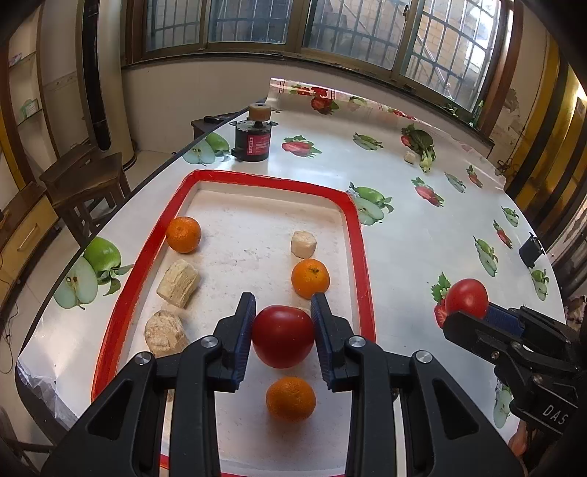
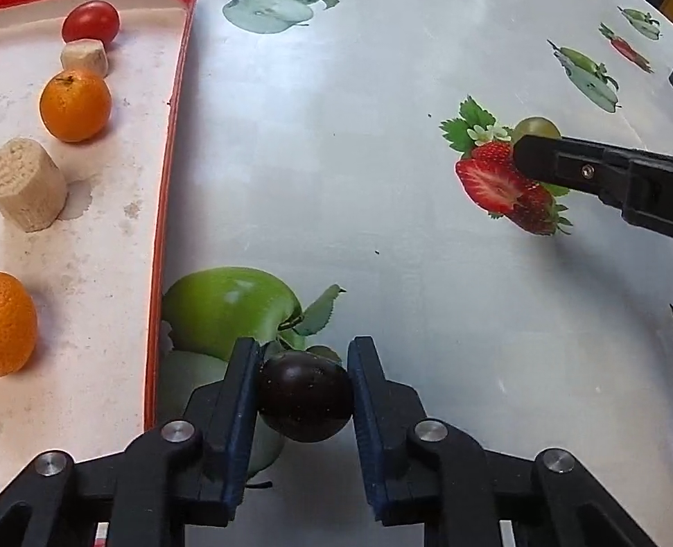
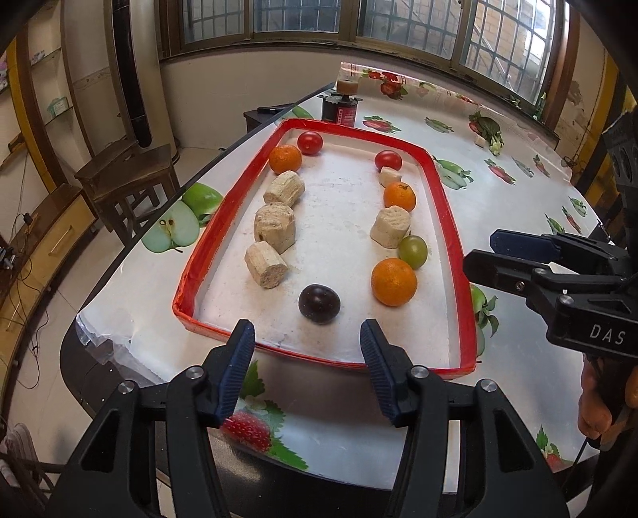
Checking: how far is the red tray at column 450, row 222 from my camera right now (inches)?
8.2
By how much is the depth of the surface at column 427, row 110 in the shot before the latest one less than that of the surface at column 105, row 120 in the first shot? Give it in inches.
34.6
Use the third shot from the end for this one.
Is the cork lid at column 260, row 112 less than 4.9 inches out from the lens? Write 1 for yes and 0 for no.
0
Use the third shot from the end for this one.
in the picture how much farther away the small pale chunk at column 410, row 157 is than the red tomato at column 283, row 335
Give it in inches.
13.6
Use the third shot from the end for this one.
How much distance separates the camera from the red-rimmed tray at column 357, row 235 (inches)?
9.3
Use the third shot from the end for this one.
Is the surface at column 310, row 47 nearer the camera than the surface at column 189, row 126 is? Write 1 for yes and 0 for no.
1
